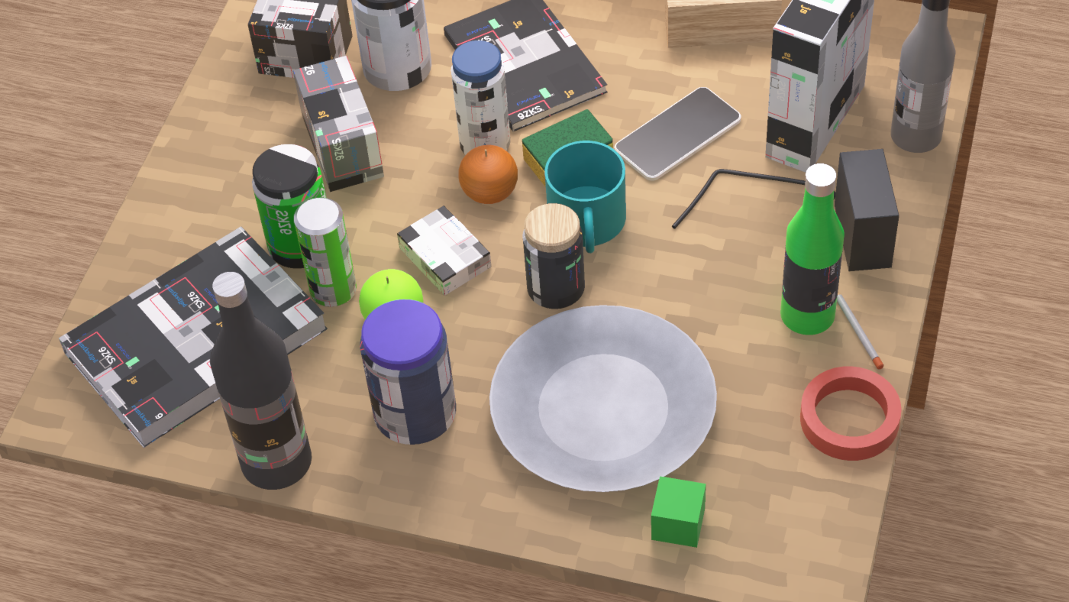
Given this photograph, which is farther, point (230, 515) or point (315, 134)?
point (230, 515)

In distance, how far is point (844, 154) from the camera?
2.25 metres

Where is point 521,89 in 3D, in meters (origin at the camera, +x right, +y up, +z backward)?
(-0.015, 0.255, -2.446)

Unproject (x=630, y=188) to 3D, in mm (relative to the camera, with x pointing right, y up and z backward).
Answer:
(111, 131, -2360)

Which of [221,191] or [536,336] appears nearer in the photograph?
[536,336]

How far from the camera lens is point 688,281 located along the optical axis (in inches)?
89.43

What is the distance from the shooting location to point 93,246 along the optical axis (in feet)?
11.55

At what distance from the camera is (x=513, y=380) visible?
7.152 feet

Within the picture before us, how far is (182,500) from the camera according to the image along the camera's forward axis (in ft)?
10.48

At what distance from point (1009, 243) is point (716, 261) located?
1.29 metres

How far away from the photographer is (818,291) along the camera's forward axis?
84.92 inches

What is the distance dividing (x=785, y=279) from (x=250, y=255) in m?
0.60

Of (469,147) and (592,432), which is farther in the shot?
(469,147)

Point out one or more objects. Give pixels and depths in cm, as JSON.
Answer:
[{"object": "pen", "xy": [859, 331], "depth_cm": 220.7}]

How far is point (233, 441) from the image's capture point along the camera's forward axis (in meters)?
2.10

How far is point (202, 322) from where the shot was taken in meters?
2.23

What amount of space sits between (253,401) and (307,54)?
603mm

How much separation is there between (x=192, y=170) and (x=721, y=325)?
0.66 metres
